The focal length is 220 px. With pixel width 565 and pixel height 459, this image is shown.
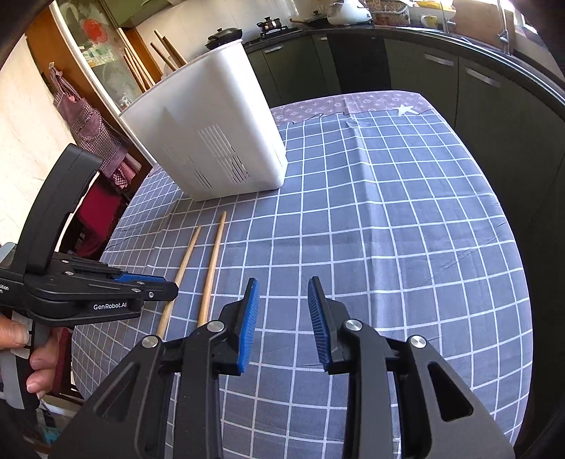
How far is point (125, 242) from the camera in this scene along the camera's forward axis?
303 millimetres

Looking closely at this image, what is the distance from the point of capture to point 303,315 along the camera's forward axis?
151 millimetres

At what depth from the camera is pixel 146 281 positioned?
0.160 m

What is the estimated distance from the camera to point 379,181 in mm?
196

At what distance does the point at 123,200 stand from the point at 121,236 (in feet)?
4.237

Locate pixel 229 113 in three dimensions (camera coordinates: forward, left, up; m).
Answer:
(0.157, 0.043, 0.099)

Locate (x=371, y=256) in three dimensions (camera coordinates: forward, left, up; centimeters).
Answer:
(15.7, -7.0, -1.8)

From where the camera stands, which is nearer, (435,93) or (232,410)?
(232,410)

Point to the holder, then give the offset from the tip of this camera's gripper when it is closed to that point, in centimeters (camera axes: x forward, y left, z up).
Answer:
[212,141], offset (5.7, 6.5, 12.3)

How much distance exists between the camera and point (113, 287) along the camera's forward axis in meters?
0.106

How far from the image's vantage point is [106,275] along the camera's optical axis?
148 mm

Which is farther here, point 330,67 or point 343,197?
point 330,67

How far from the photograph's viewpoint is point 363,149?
226mm

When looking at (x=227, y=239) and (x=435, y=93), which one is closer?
(x=227, y=239)

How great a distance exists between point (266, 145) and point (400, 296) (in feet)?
0.555

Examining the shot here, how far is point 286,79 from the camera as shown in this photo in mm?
1392

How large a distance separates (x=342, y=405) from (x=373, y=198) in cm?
17.1

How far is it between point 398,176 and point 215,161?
187mm
